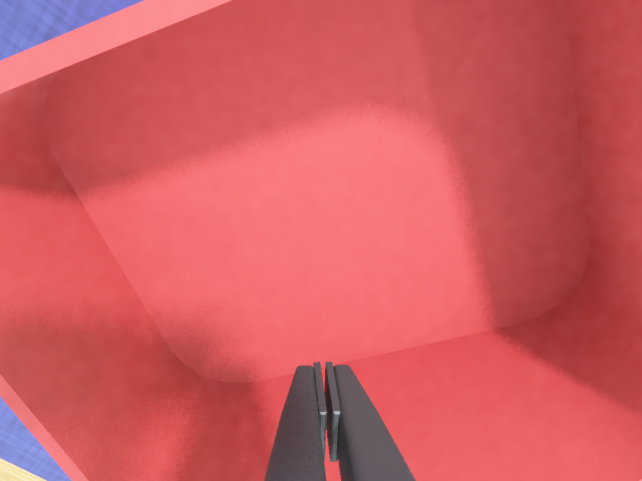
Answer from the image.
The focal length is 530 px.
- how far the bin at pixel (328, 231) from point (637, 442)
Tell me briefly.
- Close to 10.9 centimeters.
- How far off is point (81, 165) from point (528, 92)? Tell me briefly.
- Close to 14.6 centimeters.
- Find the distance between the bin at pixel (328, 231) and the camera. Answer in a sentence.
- Its depth is about 18.7 centimeters.
